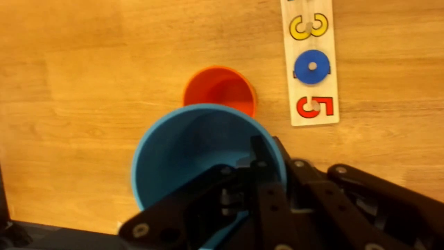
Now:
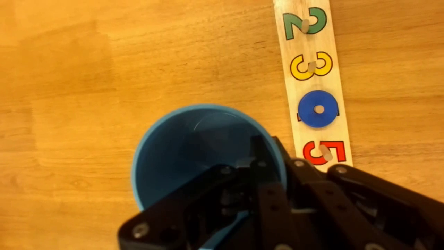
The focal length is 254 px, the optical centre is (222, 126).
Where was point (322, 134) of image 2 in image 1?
[314, 90]
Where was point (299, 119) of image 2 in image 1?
[294, 76]
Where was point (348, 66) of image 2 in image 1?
[342, 28]
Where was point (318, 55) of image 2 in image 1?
[316, 16]
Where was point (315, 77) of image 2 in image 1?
[312, 38]
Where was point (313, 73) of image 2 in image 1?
[310, 34]
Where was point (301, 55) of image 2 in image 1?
[300, 16]
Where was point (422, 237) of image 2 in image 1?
on the gripper
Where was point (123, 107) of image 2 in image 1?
[133, 61]
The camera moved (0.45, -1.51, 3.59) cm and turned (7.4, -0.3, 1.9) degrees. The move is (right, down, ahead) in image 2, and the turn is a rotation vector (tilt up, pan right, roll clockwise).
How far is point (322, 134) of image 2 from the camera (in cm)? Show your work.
In image 1: (314, 90)
Lens distortion: small
With the camera's turn undone = (314, 90) rotated by (-7.4, 0.3, -1.9) degrees = (314, 120)
Disparity in y = 120 − 134 = -14 px
Pixels from centre = 120 − 126 = -6 px
Depth = (focal length × move down − pixels from centre × move ahead) ÷ disparity = (254 × (-1.51) − (-6) × 3.59) ÷ (-14) = (-383.54 − (-21.54)) ÷ (-14) = -362 ÷ (-14) = 25.9 cm
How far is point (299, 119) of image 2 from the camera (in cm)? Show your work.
In image 1: (294, 76)
Lens distortion: small
With the camera's turn undone = (294, 76) rotated by (-7.4, 0.3, -1.9) degrees = (293, 107)
Disparity in y = 107 − 119 = -12 px
Pixels from centre = 107 − 126 = -19 px
Depth = (focal length × move down − pixels from centre × move ahead) ÷ disparity = (254 × (-1.51) − (-19) × 3.59) ÷ (-12) = (-383.54 − (-68.21)) ÷ (-12) = -315.33 ÷ (-12) = 26.3 cm
